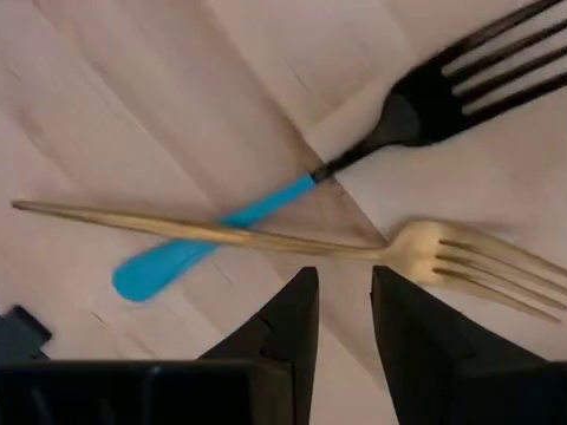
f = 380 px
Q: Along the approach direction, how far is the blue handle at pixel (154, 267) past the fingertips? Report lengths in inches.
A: 1.9
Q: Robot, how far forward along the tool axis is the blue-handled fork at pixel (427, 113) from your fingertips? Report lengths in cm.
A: 2.8
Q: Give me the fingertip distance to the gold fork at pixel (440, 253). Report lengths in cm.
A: 4.6
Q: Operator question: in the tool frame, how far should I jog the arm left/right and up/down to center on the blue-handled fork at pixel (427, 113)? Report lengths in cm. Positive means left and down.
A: [-2.5, -4.3]
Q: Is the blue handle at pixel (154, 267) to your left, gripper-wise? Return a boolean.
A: True
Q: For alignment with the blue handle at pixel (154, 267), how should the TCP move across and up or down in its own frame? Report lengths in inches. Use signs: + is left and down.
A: [3.1, 0.9]
